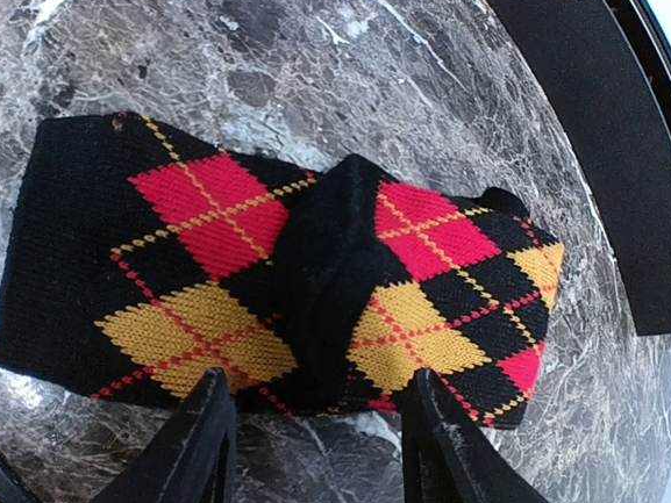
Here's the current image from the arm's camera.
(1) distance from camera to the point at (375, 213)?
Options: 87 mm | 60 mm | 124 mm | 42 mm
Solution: 124 mm
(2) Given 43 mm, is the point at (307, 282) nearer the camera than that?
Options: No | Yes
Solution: No
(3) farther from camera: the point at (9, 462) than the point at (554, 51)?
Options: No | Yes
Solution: No
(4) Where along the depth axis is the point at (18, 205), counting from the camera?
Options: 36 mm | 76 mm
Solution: 76 mm
